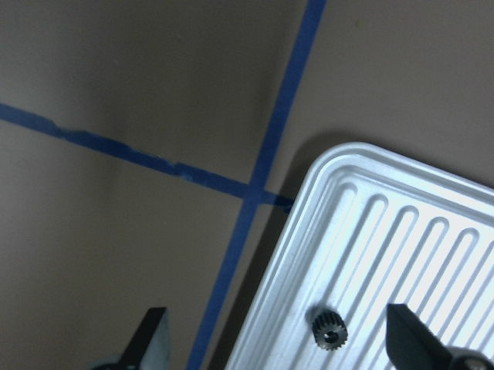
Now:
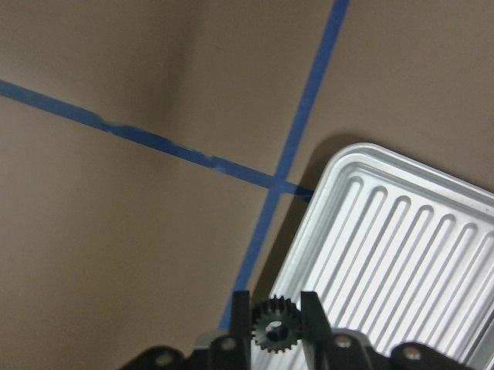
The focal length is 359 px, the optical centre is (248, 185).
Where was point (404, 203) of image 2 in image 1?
[410, 214]
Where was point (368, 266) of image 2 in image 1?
[369, 289]
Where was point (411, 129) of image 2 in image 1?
[415, 124]
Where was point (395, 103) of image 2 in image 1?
[394, 93]
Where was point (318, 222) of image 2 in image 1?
[305, 237]
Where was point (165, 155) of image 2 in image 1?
[125, 162]
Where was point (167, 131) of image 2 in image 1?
[124, 135]
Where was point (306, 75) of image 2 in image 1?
[280, 64]
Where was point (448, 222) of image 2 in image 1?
[469, 236]
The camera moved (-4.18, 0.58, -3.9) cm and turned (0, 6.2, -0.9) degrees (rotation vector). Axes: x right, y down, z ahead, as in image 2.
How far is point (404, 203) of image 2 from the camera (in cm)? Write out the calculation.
Match in image 1: (410, 214)
Lens distortion: small
With the camera's turn undone = (410, 214) rotated by (0, -6.2, 0.9) degrees = (365, 215)
Shift in x = 365 - 404 = -39 px
Pixels from centre = 365 - 248 = 117 px
Depth = (focal length × move right - pixels from centre × move ahead) / shift = (359 × (-4.18) - 117 × (-3.9)) / (-39) = (-1500.62 - (-456.3)) / (-39) = -1044.32 / (-39) = 26.8 cm
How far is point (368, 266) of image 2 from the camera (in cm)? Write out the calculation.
Match in image 1: (369, 289)
Lens distortion: small
With the camera's turn undone = (369, 289) rotated by (0, -6.2, 0.9) degrees = (326, 287)
Shift in x = 326 - 368 = -42 px
Pixels from centre = 326 - 248 = 78 px
Depth = (focal length × move right - pixels from centre × move ahead) / shift = (359 × (-4.18) - 78 × (-3.9)) / (-42) = (-1500.62 - (-304.2)) / (-42) = -1196.42 / (-42) = 28.5 cm
